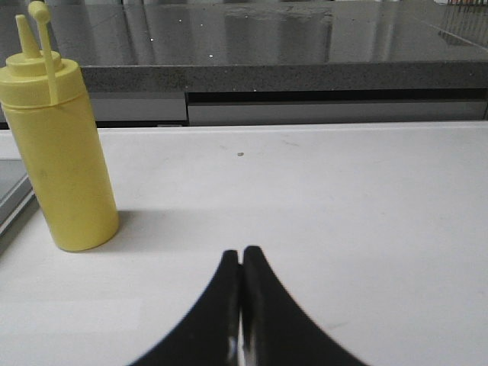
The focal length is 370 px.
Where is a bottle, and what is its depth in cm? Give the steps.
Position in the image: (65, 152)
Endpoints: (17, 15), (94, 247)
Span in pixels = √((94 − 17)² + (247 − 15)²) = 244 px
Actual span ≈ 19.8 cm
Distance from the camera = focal length × actual span / span in pixels = 370 × 19.8 / 244 = 30.0 cm
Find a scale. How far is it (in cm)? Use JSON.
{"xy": [11, 198], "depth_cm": 36.7}
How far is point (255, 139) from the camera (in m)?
0.543
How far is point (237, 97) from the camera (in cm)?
59.0
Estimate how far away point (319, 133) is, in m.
0.555
